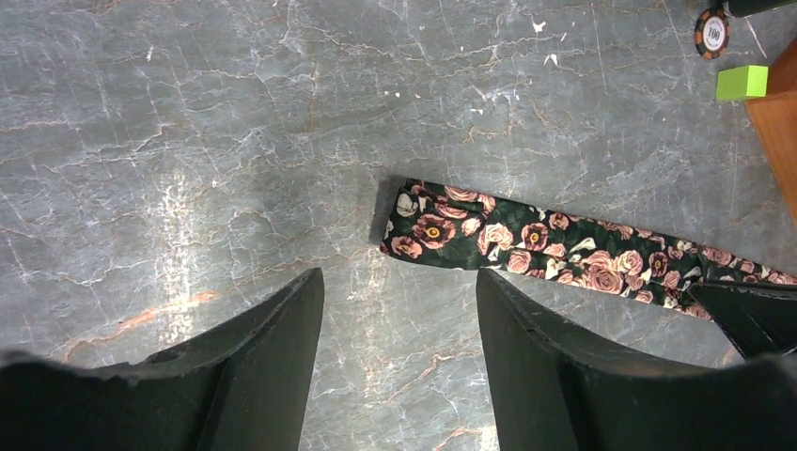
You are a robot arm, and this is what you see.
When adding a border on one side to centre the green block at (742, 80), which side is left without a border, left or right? left
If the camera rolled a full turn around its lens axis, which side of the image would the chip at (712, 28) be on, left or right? right
